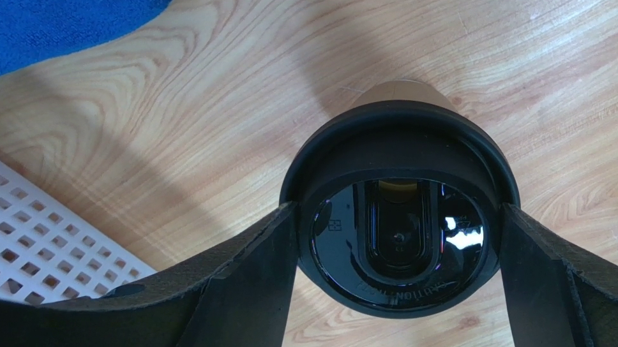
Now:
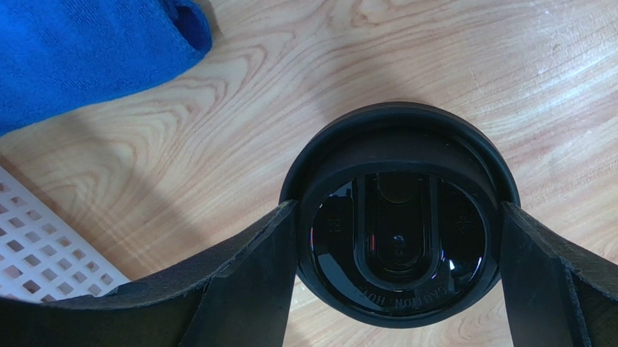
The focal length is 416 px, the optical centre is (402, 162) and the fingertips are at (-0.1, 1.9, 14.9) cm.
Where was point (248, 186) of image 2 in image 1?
[228, 142]
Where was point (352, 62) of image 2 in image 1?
[332, 8]
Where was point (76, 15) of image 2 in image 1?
out of view
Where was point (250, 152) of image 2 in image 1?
[228, 107]
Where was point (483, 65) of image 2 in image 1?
[473, 10]
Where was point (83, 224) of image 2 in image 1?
[55, 187]
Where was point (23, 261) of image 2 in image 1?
out of view
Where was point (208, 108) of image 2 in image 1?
[178, 61]
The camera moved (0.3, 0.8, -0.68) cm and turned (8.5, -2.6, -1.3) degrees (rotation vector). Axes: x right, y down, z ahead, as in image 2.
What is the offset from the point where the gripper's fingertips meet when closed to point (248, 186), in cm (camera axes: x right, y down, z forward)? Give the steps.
Match in image 1: (228, 142)
Lens distortion: small
Without the rotation = (228, 142) rotated by (-8.5, 2.6, 1.3) degrees = (249, 200)
Shift in y = 200 - 186 = 14 px
Pixels from centre = 200 - 162 = 38 px
Depth = (focal length * move down - pixels from centre * move ahead) / shift = (416 * 0.8 - 38 * (-0.68)) / 14 = (332.8 - (-25.84)) / 14 = 358.64 / 14 = 25.6 cm
Right of the camera = (x - centre x) * depth / focal length = (248 - 402) * 25.6 / 416 = -9.5 cm
Down from the camera = (y - centre y) * depth / focal length = (186 - 162) * 25.6 / 416 = 1.5 cm
Offset = (right, down, depth) - fingertips = (-9.5, 1.5, 25.6) - (-0.1, 1.9, 14.9) = (-9.4, -0.4, 10.7) cm
Between the fingers? no
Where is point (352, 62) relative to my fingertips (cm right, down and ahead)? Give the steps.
Match in image 1: (332, 8)
Lens distortion: small
Without the rotation = (332, 8) rotated by (-8.5, 2.6, 1.3) degrees = (356, 74)
Shift in y = 74 - 62 = 12 px
Pixels from centre = 74 - 162 = -88 px
Depth = (focal length * move down - pixels from centre * move ahead) / shift = (416 * 0.8 - (-88) * (-0.68)) / 12 = (332.8 - 59.84) / 12 = 272.96 / 12 = 22.7 cm
Right of the camera = (x - centre x) * depth / focal length = (352 - 402) * 22.7 / 416 = -2.7 cm
Down from the camera = (y - centre y) * depth / focal length = (62 - 162) * 22.7 / 416 = -5.5 cm
Offset = (right, down, depth) - fingertips = (-2.7, -5.5, 22.7) - (-0.1, 1.9, 14.9) = (-2.6, -7.4, 7.8) cm
Between the fingers? no
